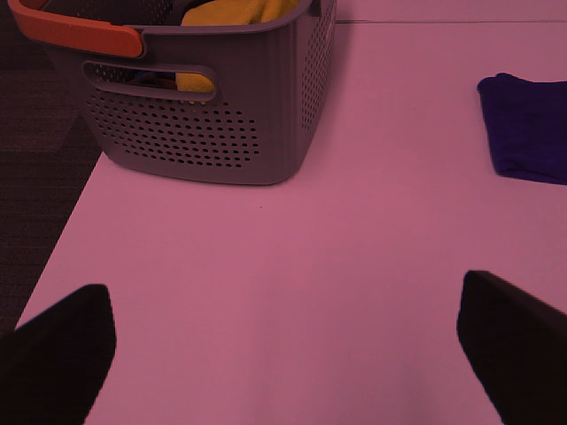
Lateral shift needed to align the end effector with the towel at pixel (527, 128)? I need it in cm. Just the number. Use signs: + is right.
+26.1

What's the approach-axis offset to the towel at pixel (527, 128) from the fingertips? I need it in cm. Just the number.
34.9

